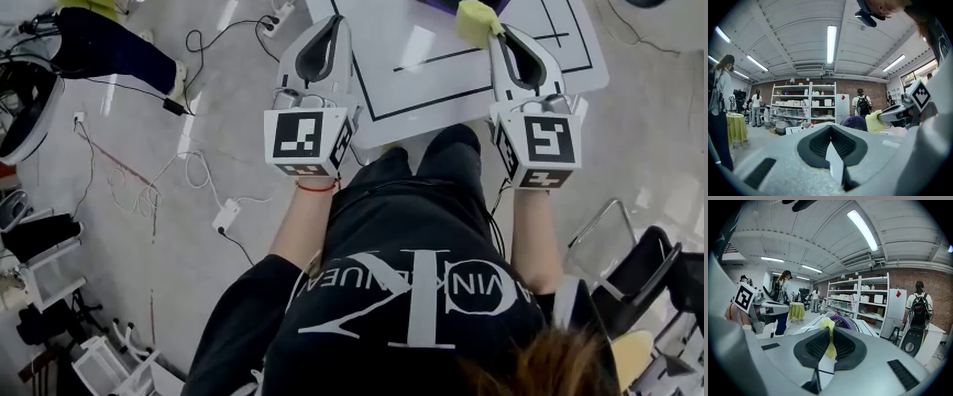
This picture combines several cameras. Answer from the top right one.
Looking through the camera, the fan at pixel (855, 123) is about 27 centimetres away.
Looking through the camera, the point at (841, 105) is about 218 centimetres away.
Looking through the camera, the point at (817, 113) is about 215 centimetres away.
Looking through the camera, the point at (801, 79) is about 294 centimetres away.
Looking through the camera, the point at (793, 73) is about 292 centimetres away.
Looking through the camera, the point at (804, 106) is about 195 centimetres away.
